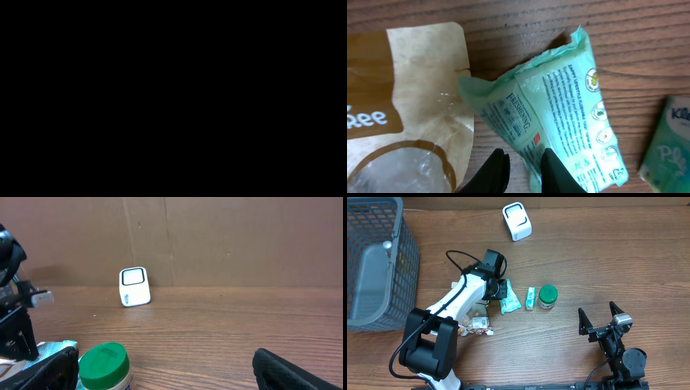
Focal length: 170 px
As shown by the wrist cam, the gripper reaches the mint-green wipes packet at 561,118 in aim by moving up.
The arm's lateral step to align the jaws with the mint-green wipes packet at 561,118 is 1.1 in to the right.
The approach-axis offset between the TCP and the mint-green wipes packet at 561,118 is 0.9 in.
